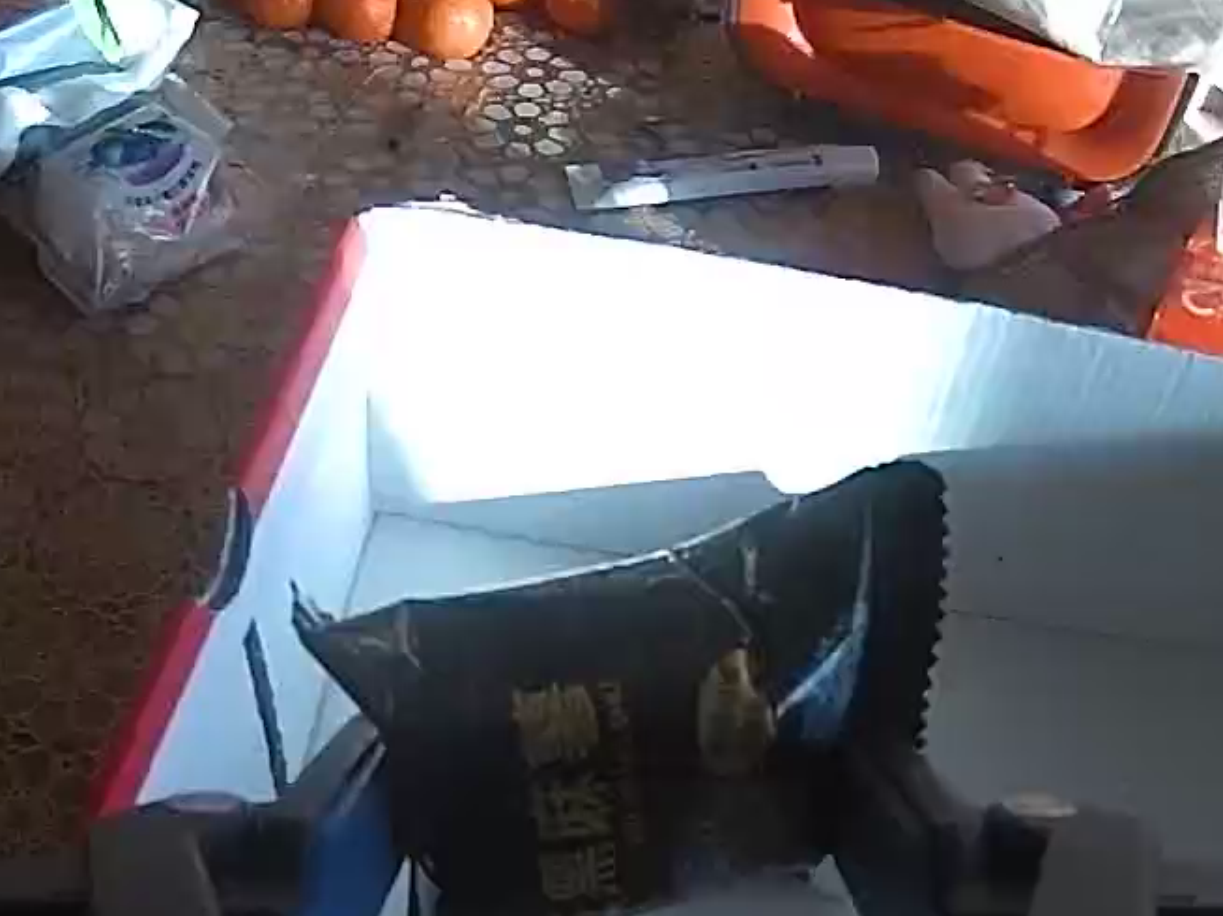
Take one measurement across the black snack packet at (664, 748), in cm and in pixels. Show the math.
Real span ≈ 3.4 cm
Edge pixels: (622, 564), (697, 890)
Apparent span = sqrt((697 - 622)^2 + (890 - 564)^2) = 335 px
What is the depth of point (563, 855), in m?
0.130
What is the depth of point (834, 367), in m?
0.345
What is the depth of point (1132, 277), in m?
0.467
